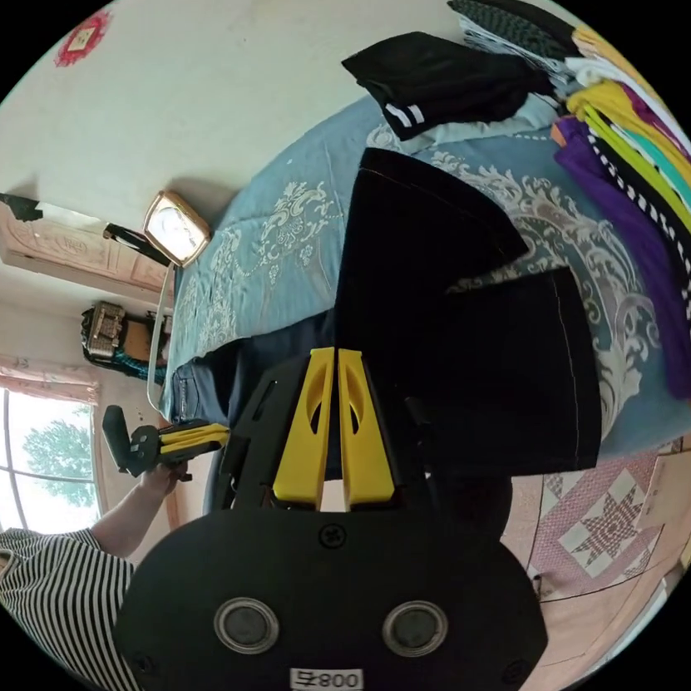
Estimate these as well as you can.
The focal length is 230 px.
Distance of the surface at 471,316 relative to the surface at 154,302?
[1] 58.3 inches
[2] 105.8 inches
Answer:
[2] 105.8 inches
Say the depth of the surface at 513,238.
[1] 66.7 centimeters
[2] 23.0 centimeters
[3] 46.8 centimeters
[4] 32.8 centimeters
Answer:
[2] 23.0 centimeters
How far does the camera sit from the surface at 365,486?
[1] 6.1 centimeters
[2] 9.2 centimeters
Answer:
[1] 6.1 centimeters
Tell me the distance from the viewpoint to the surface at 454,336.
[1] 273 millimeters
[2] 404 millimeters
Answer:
[1] 273 millimeters
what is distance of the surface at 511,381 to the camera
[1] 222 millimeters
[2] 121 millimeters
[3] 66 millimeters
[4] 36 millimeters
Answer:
[1] 222 millimeters
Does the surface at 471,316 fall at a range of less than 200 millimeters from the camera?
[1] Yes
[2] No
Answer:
[2] No
